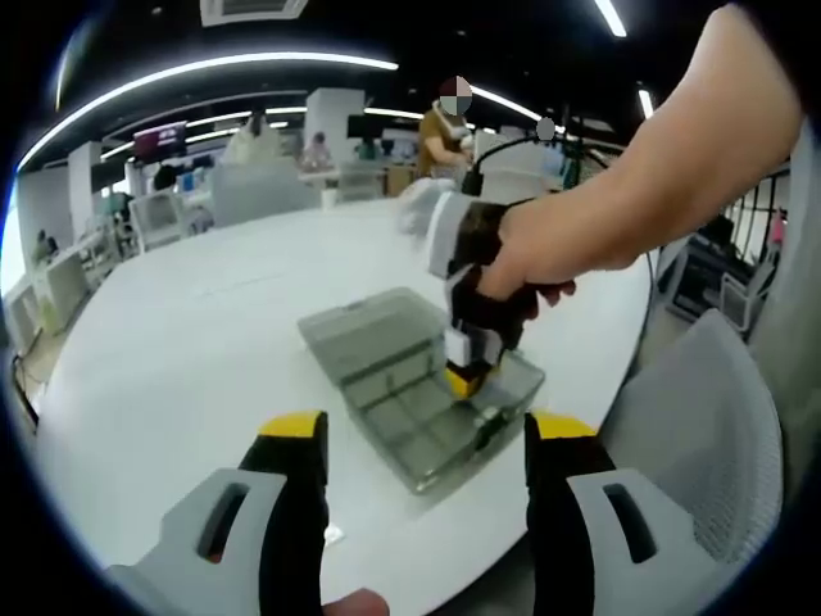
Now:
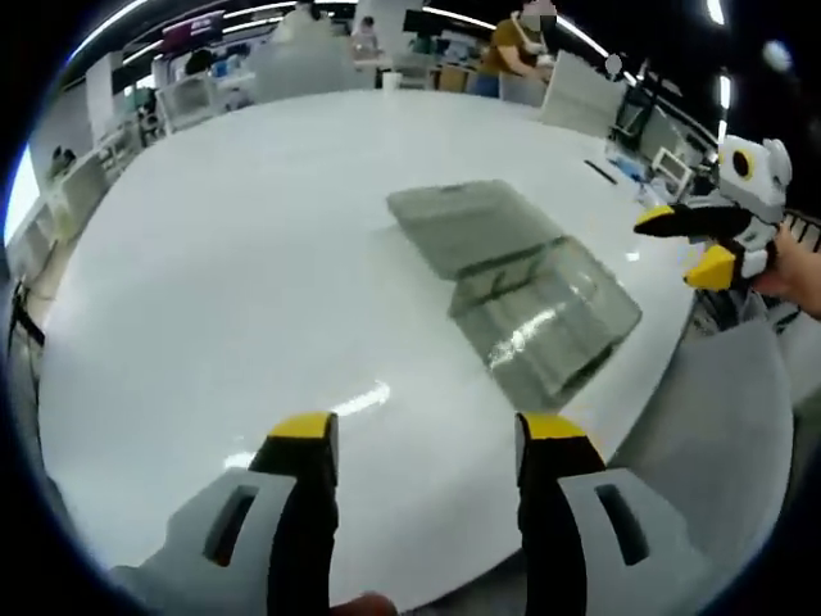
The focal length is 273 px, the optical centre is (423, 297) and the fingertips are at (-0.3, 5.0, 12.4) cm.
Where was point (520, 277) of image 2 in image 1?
[419, 372]
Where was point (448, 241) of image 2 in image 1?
[348, 353]
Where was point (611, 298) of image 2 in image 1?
[511, 368]
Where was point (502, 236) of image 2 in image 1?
[400, 337]
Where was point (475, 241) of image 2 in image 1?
[373, 348]
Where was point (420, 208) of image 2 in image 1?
[327, 328]
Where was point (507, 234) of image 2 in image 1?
[408, 335]
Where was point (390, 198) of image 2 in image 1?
[301, 323]
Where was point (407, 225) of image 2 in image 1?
[314, 345]
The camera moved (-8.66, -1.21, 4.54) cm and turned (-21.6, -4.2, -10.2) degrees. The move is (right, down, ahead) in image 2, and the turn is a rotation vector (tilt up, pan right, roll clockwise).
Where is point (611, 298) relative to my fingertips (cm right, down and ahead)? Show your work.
Match in image 1: (511, 368)
Lens distortion: too large to triangulate
Depth by eye ~ 23.4 cm
Right of the camera ~ 19.5 cm
Down from the camera ~ 0.1 cm
Offset = (right, down, depth) - fingertips = (19.5, 0.1, 23.4) - (-0.3, 5.0, 12.4) = (19.8, -4.9, 11.0) cm
Is that point where the fingertips would close? no
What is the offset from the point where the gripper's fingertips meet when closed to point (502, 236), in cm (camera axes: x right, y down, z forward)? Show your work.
Match in image 1: (400, 337)
Lens distortion: small
Without the rotation = (400, 337) rotated by (21.6, 4.2, 10.2) degrees = (422, 230)
Parallax in x = 422 - 502 = -80 px
Pixels from centre = 422 - 423 = -1 px
Depth = (focal length * move right - pixels from centre * move ahead) / parallax = (273 * (-8.66) - (-1) * 4.54) / (-80) = (-2364.18 - (-4.54)) / (-80) = -2359.64 / (-80) = 29.5 cm
Right of the camera ~ 9.0 cm
Down from the camera ~ -6.8 cm
Offset = (right, down, depth) - fingertips = (9.0, -6.8, 29.5) - (-0.3, 5.0, 12.4) = (9.3, -11.8, 17.1) cm
Is that point where the fingertips would close? no
